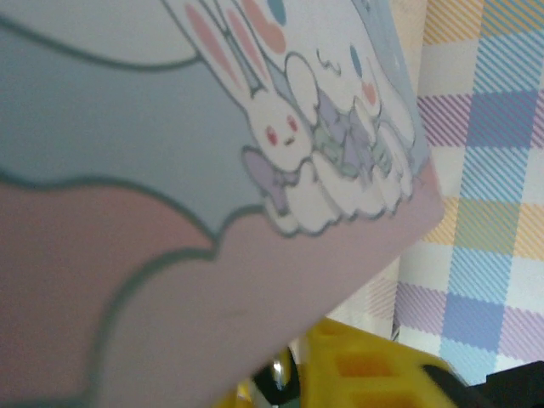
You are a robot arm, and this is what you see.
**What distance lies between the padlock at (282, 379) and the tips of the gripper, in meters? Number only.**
0.013

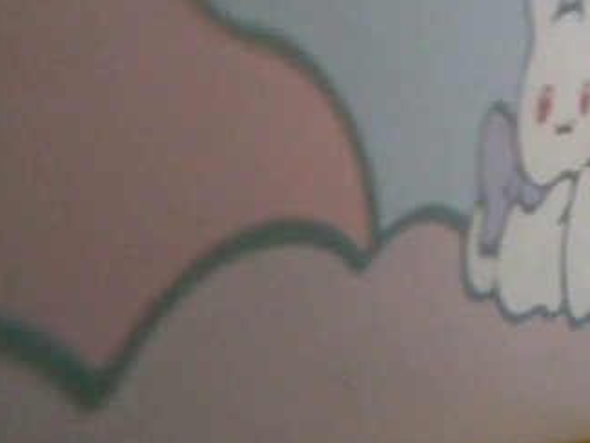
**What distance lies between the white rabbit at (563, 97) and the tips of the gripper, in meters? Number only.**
0.053

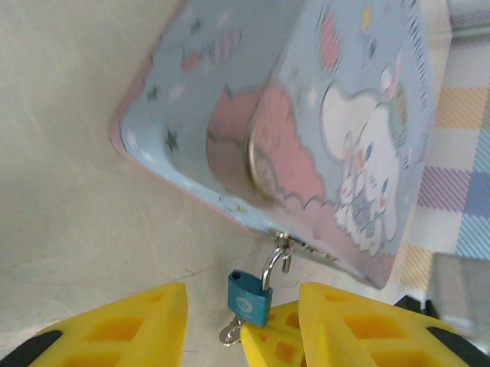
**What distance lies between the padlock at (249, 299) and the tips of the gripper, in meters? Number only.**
0.069

